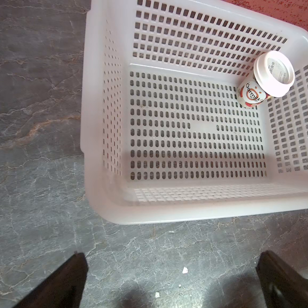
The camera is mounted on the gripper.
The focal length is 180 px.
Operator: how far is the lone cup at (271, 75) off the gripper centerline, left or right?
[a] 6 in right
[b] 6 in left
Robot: [a] 6 in right
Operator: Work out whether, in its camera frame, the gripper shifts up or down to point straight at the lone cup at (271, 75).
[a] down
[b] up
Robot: [b] up
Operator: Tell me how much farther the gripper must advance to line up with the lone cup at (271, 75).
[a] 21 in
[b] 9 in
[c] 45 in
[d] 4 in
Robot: [b] 9 in
